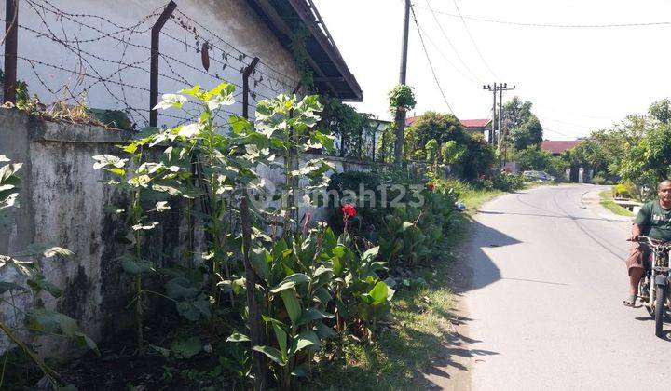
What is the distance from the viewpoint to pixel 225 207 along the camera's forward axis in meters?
4.06

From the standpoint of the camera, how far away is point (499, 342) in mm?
4945

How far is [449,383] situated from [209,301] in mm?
2025

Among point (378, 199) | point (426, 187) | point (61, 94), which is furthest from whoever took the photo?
point (426, 187)

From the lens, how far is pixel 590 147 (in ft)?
206

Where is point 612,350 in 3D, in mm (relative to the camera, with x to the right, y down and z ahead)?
(2636, 1475, 4738)

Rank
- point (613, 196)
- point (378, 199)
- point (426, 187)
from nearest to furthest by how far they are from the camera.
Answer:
point (378, 199)
point (426, 187)
point (613, 196)

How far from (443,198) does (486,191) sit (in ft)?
70.1

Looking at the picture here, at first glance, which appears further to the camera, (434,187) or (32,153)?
(434,187)

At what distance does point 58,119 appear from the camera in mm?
3279

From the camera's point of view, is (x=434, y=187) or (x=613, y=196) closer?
(x=434, y=187)

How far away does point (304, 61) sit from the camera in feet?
30.1

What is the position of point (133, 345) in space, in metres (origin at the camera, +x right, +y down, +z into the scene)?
(-1.53, 1.14, 3.78)

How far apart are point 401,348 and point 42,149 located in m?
3.27

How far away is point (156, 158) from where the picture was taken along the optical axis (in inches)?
171

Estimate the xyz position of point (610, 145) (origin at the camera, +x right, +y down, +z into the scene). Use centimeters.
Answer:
(2773, -502, 5019)

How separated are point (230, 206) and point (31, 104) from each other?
1866mm

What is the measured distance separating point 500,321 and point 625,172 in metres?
21.4

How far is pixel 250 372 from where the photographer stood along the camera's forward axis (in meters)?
3.42

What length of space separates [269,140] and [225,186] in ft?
1.98

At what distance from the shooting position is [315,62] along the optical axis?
9586 mm

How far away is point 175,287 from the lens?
140 inches

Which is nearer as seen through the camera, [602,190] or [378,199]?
[378,199]
